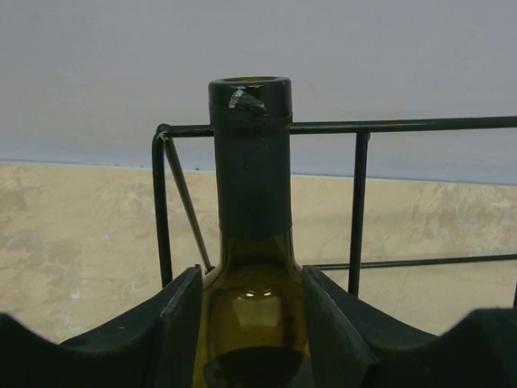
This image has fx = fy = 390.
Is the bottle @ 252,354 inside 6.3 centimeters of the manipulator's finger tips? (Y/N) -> Y
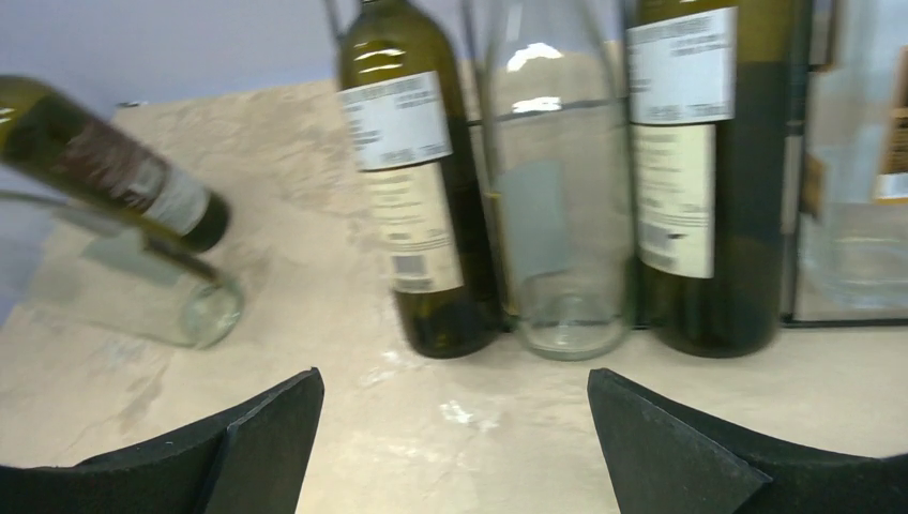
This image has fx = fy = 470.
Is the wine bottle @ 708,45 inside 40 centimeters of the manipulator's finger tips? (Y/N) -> Y
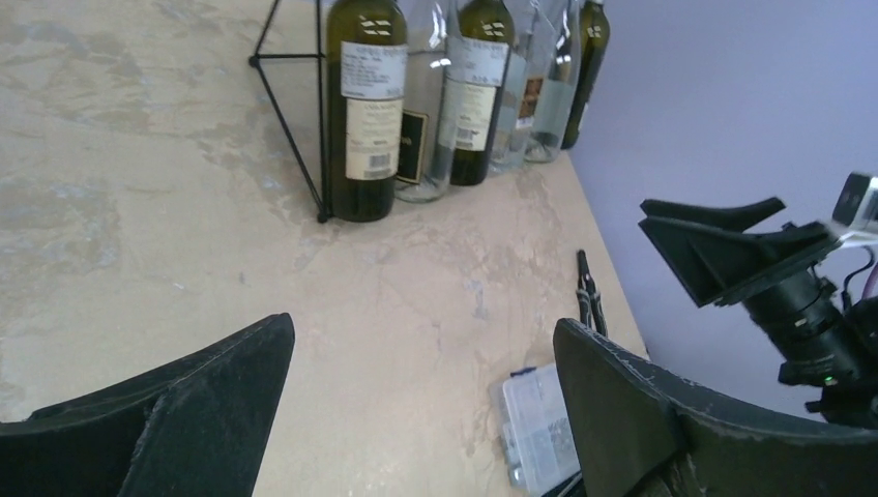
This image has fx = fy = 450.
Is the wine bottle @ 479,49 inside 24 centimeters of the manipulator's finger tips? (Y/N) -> N
